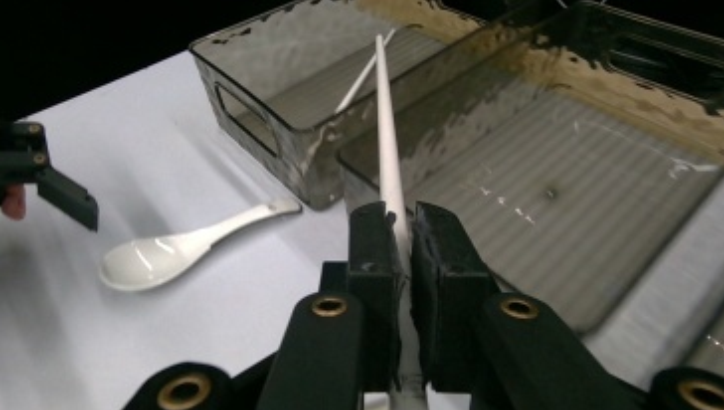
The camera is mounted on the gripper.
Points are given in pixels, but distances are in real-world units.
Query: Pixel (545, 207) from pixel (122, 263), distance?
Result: I get 11.3 inches.
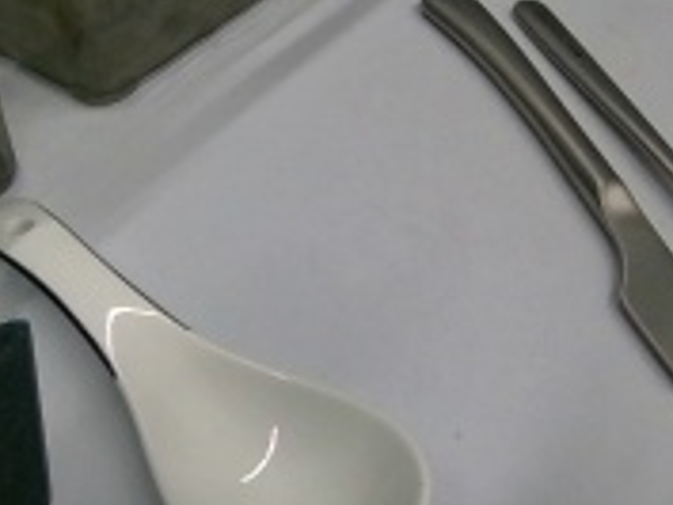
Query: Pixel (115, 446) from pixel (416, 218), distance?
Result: I get 3.8 inches.
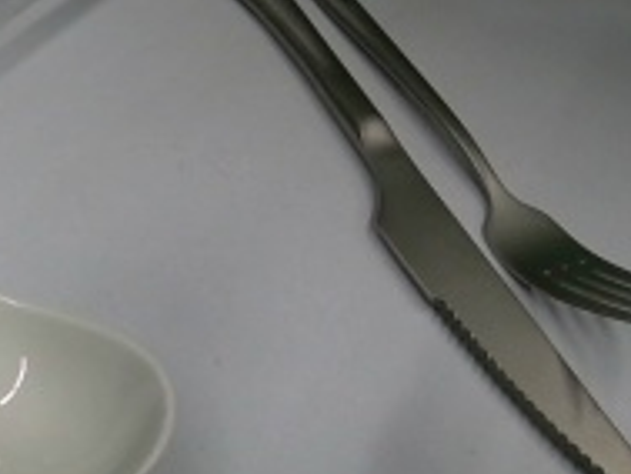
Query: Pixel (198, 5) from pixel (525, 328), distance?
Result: I get 6.0 inches.
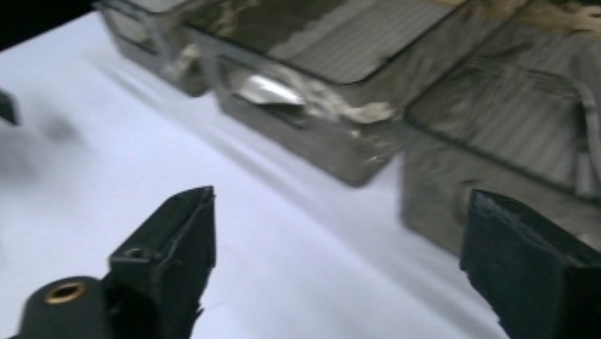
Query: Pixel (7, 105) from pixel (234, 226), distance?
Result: I get 7.8 inches.
